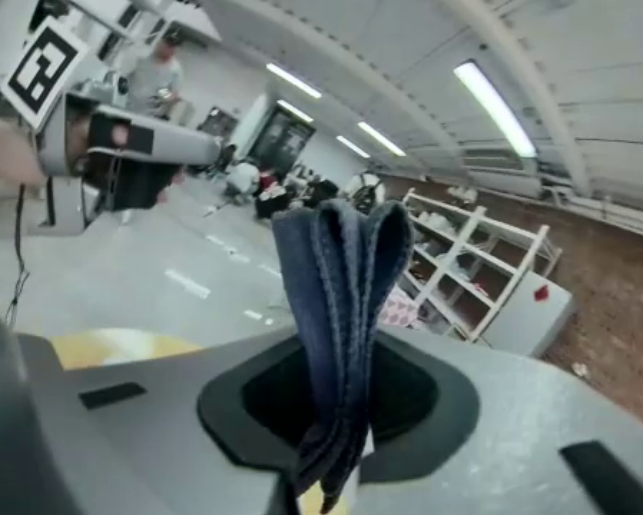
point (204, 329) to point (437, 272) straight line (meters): 2.75
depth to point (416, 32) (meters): 1.26
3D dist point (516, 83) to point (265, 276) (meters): 3.14
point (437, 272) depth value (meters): 2.76
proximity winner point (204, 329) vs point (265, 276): point (204, 329)
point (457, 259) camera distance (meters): 3.00
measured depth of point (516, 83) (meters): 1.08
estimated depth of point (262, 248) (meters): 2.78
